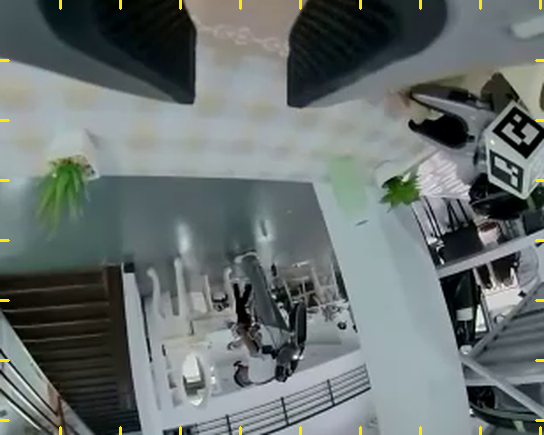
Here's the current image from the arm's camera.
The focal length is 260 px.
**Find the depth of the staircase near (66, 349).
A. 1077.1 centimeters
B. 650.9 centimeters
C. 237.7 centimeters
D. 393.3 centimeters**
C. 237.7 centimeters

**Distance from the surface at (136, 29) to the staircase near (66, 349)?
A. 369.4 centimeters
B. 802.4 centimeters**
A. 369.4 centimeters

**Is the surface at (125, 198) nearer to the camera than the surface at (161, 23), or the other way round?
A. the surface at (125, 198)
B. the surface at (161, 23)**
B. the surface at (161, 23)

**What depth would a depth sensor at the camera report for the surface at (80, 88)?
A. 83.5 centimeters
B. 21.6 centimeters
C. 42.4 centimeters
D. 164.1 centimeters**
B. 21.6 centimeters

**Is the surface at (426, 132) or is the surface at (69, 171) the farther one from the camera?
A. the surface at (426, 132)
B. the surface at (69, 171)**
A. the surface at (426, 132)

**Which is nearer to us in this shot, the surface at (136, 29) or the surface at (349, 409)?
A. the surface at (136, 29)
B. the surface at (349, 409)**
A. the surface at (136, 29)

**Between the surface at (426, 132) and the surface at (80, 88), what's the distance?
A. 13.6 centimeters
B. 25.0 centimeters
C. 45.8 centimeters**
C. 45.8 centimeters

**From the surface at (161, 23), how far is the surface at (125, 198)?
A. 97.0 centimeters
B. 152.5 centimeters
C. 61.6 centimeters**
B. 152.5 centimeters

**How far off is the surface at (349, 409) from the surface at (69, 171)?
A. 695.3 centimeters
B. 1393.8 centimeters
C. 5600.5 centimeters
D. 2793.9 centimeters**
A. 695.3 centimeters

